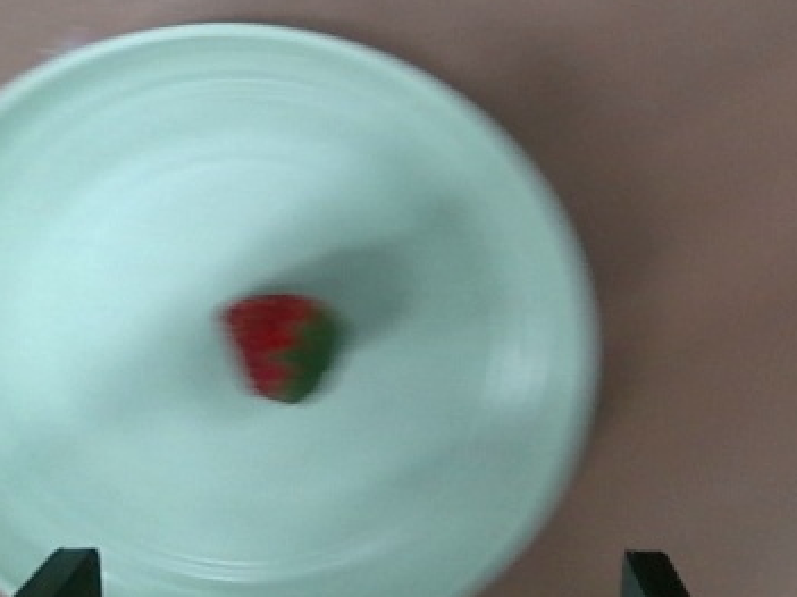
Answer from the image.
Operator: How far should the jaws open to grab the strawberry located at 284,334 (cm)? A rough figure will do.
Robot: 3cm
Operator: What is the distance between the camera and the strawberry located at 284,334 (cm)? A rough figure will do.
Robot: 25cm
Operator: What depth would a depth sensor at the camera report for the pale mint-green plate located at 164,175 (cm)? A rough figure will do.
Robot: 25cm
